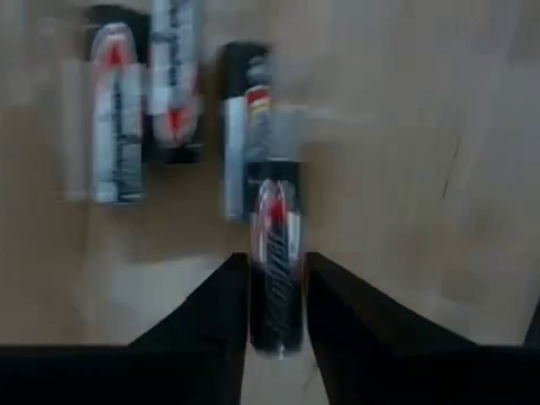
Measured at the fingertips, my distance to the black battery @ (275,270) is 1.7 centimetres.
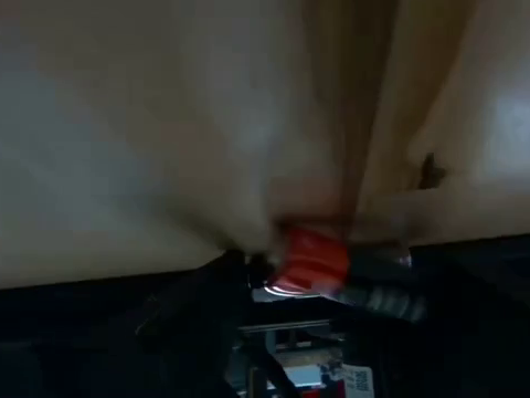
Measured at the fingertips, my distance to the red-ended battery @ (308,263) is 2.4 centimetres.
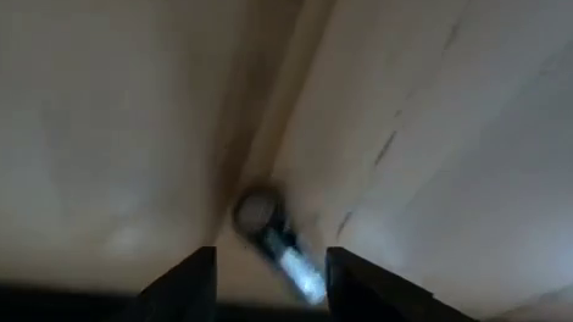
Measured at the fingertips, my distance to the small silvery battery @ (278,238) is 0.9 centimetres.
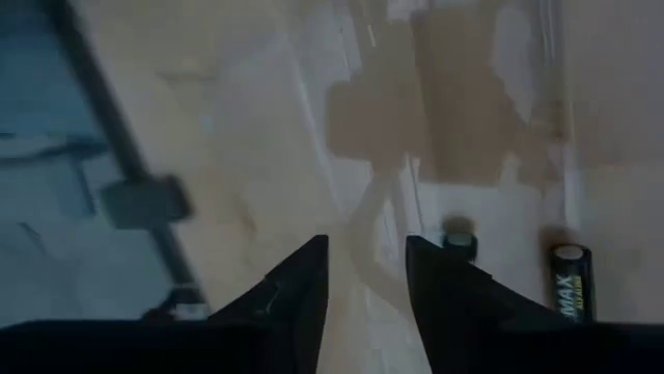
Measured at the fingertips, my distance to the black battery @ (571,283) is 8.2 centimetres.
